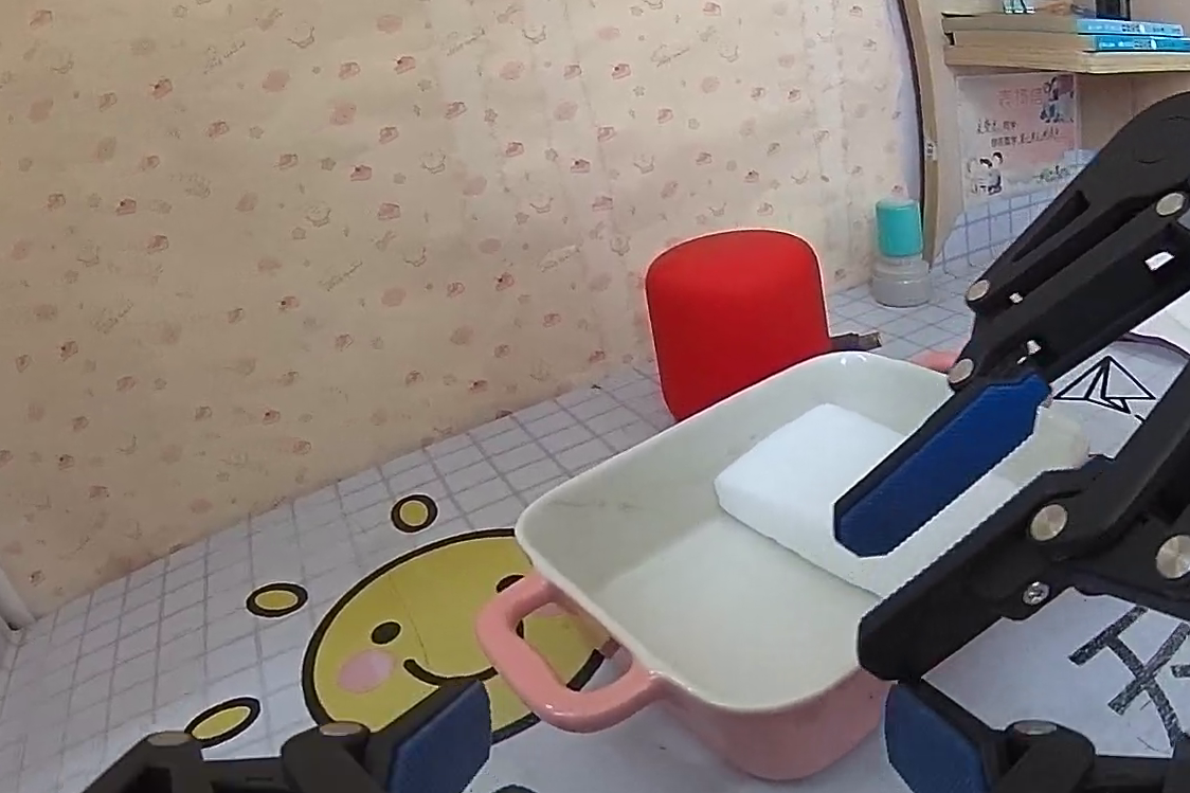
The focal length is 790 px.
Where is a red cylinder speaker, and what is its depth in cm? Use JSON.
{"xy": [736, 319], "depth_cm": 30.5}
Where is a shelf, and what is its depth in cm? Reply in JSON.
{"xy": [1081, 62], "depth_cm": 33.7}
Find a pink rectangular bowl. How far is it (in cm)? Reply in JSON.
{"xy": [693, 594], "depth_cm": 24.6}
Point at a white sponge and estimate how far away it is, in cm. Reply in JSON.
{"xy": [805, 472], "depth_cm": 26.0}
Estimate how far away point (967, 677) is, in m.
0.210
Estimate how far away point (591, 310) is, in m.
0.406
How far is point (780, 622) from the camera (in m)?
0.232
